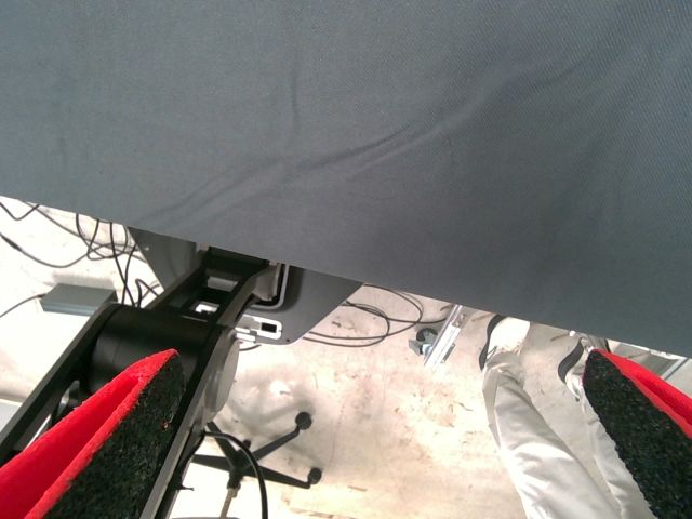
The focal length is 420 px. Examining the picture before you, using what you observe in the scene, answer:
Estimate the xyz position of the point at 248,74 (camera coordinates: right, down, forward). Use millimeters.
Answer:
(-45, -87, 185)

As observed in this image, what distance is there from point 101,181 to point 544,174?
0.226m

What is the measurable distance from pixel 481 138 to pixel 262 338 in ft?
3.020

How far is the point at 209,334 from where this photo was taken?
1.702ft

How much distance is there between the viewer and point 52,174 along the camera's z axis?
221 mm

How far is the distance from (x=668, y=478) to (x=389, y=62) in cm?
16.8

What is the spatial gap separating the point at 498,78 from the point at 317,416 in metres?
1.626

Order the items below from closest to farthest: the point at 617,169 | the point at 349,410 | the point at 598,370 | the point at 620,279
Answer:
the point at 598,370 < the point at 617,169 < the point at 620,279 < the point at 349,410

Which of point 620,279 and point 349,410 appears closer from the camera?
point 620,279

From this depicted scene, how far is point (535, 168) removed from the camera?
0.195m

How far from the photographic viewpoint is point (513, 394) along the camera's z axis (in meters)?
1.308

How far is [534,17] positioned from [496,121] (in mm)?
41

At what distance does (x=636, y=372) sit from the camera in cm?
8.5

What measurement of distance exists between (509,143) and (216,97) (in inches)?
5.39

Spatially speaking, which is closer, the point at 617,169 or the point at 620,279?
the point at 617,169

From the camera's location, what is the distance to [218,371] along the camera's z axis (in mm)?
531

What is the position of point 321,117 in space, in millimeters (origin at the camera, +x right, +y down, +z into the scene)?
(-13, -69, 193)

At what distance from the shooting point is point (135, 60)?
0.186 m

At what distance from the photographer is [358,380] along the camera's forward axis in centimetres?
152.0

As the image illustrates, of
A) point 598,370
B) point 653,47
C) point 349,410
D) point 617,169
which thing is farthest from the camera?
point 349,410

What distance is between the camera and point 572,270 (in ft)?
0.729

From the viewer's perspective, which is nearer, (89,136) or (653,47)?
(653,47)

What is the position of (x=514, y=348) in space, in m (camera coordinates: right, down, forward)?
(0.555, 0.273, 1.396)
